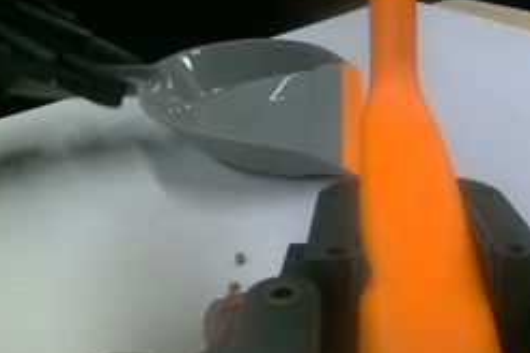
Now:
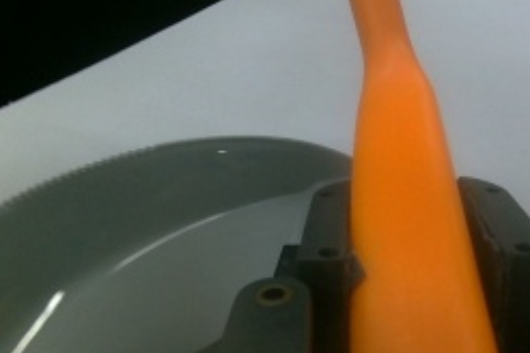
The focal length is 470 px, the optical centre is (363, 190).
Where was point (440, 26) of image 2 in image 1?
[458, 90]
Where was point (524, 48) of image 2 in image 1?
[507, 129]
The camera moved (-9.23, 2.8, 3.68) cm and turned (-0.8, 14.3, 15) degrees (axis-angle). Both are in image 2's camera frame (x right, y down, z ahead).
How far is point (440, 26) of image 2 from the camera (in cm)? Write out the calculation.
Match in image 1: (458, 90)
Lens distortion: small
With the camera's turn undone = (458, 90) rotated by (0.8, -14.3, -15) degrees = (311, 79)
Parallax in x = 311 - 440 = -129 px
Pixels from centre = 311 - 363 = -52 px
Depth = (focal length * move right - pixels from centre * move ahead) / parallax = (470 * (-9.23) - (-52) * 3.68) / (-129) = (-4338.1 - (-191.36)) / (-129) = -4146.74 / (-129) = 32.1 cm
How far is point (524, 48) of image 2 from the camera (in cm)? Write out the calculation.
Match in image 1: (507, 129)
Lens distortion: small
With the camera's turn undone = (507, 129) rotated by (0.8, -14.3, -15) degrees = (366, 106)
Parallax in x = 366 - 524 = -158 px
Pixels from centre = 366 - 363 = 3 px
Depth = (focal length * move right - pixels from centre * move ahead) / parallax = (470 * (-9.23) - 3 * 3.68) / (-158) = (-4338.1 - 11.04) / (-158) = -4349.14 / (-158) = 27.5 cm
